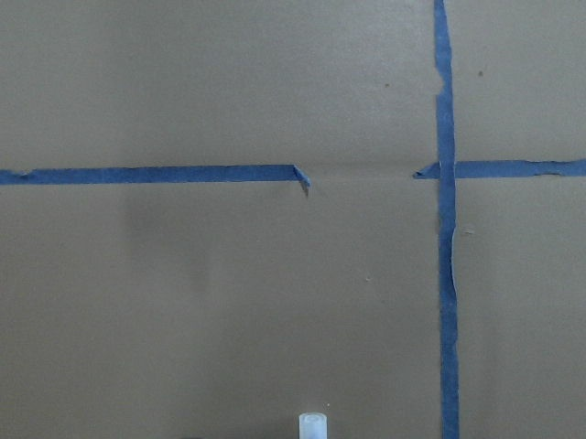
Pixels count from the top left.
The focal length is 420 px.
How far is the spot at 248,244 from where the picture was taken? Roughly 10.2 inches.
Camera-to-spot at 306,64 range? Roughly 10.3 inches.
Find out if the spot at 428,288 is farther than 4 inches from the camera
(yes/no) Yes.
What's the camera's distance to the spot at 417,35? Roughly 10.1 inches.
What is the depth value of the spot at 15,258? Roughly 10.6 inches.
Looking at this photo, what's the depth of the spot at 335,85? Roughly 10.2 inches.
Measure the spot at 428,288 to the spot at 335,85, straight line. Roughly 5.3 inches.
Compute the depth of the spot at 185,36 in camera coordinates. Roughly 10.6 inches.
